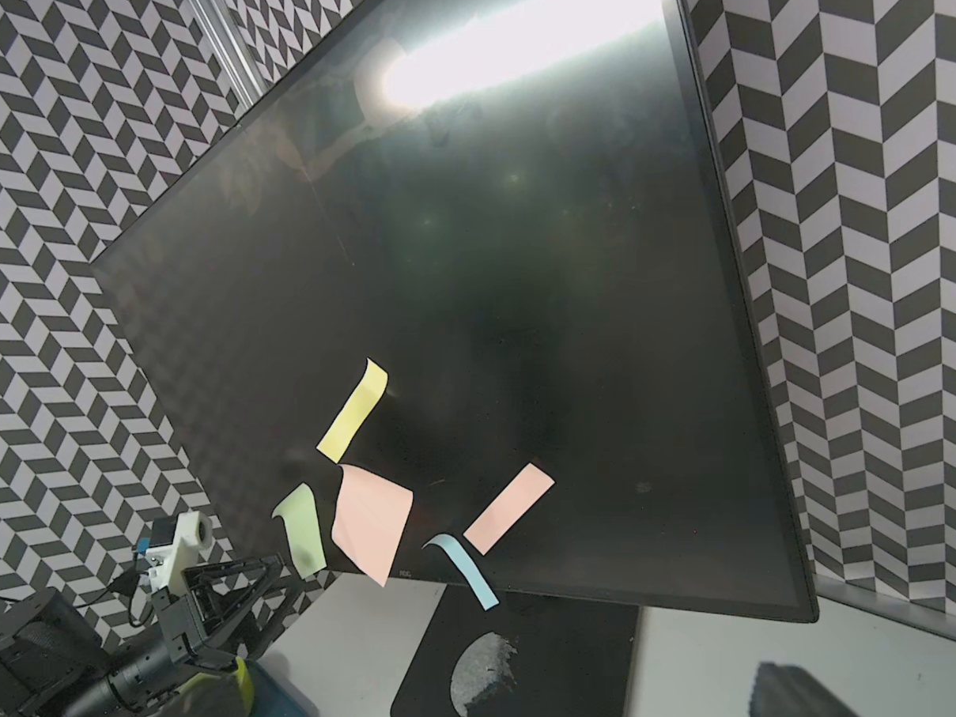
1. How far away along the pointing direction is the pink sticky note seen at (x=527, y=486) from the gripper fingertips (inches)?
8.2 in
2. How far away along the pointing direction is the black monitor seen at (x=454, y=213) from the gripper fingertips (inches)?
9.1 in
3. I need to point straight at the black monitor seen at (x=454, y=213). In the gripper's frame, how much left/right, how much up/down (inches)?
left: 0.1 in, up: 1.5 in
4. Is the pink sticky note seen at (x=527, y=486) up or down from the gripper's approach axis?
down
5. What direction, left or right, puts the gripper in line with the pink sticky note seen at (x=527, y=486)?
right
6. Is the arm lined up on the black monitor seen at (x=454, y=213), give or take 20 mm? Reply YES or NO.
NO
